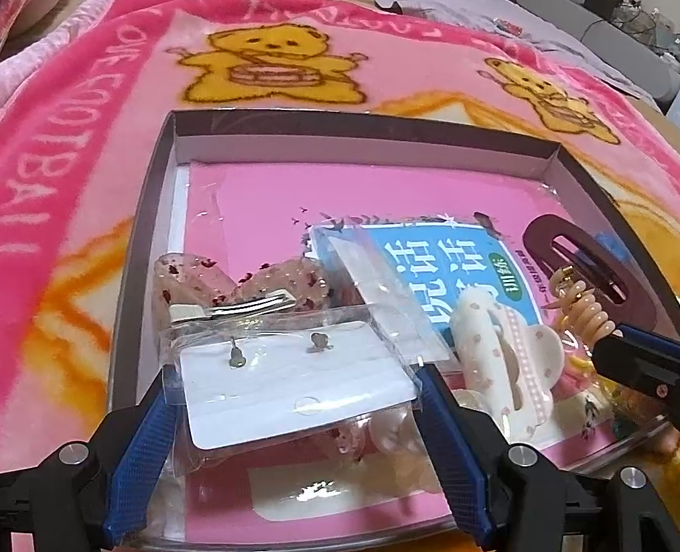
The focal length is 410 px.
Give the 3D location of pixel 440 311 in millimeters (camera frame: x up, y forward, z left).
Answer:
(-18, 203, -51)

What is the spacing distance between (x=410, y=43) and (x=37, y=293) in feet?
1.689

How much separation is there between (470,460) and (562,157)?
11.96 inches

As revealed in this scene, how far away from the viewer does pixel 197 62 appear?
34.4 centimetres

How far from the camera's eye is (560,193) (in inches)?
11.99

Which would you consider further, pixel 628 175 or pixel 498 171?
pixel 628 175

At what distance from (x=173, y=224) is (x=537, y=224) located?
0.746ft

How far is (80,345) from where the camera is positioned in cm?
15.5

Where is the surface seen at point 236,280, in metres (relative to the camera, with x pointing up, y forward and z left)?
(-0.002, 0.194, 0.050)

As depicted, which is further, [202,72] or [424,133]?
[202,72]

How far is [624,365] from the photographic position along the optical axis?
0.142 meters

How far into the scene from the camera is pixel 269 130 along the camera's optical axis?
24.5 cm

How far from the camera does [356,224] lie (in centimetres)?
23.5

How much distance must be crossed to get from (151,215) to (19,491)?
5.56 inches

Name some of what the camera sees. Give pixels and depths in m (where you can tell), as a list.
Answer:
- white earring card (291, 388): 0.110 m
- hair tie (582, 308)
- grey-walled tray (364, 124): 0.259 m
- glittery bow clip (224, 295): 0.155 m

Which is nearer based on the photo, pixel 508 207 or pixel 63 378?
pixel 63 378

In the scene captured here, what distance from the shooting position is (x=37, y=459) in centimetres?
11.8

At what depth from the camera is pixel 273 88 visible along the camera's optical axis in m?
0.326
